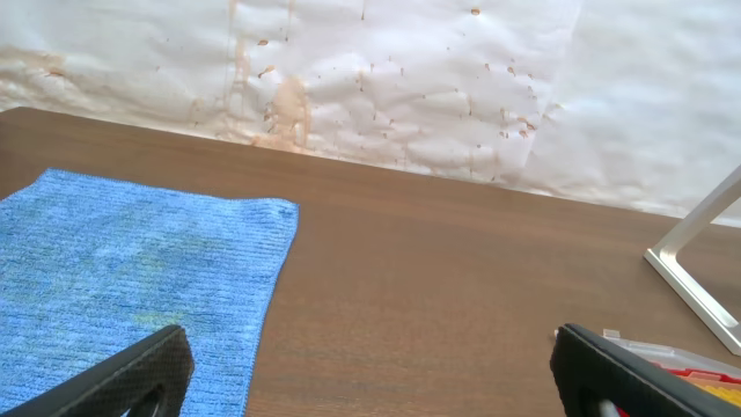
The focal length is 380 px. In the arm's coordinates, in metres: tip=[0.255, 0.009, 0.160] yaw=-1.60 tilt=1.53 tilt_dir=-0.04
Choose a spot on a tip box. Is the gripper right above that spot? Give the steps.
Tip box: at (677, 361)
Going straight down, the gripper lands: below the image
Offset right in the image: about 0.312 m
Offset up in the image: about 0.184 m
Image right, in the arm's axes = (cos(yaw), sin(yaw)) = (cos(-1.60), sin(-1.60)) = (-0.029, -1.000)
Image up, in the arm's axes = (-sin(yaw), cos(yaw)) = (1.000, -0.029)
Move = offset right * image right + offset up * image up = 0.312 * (-0.029, -1.000) + 0.184 * (1.000, -0.029) = (0.175, -0.317) m
Goal = tip + move = (0.255, 0.009) + (0.175, -0.317) = (0.430, -0.308) m
Distance to move = sqrt(0.175^2 + (-0.317)^2) = 0.362 m
Lined up (within 0.02 m)? 0.362 >= 0.02, so no
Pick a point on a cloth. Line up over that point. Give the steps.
Cloth: at (116, 266)
Going straight down, the gripper lands: below the image
Offset right in the image: about -0.202 m
Offset up in the image: about 0.179 m
Image right, in the arm's axes = (cos(yaw), sin(yaw)) = (cos(-1.60), sin(-1.60)) = (-0.029, -1.000)
Image up, in the arm's axes = (-sin(yaw), cos(yaw)) = (1.000, -0.029)
Move = offset right * image right + offset up * image up = -0.202 * (-0.029, -1.000) + 0.179 * (1.000, -0.029) = (0.185, 0.197) m
Goal = tip + move = (0.255, 0.009) + (0.185, 0.197) = (0.440, 0.206) m
Distance to move = sqrt(0.185^2 + 0.197^2) = 0.270 m
Already lined up (within 0.02 m)? 0.270 >= 0.02, so no
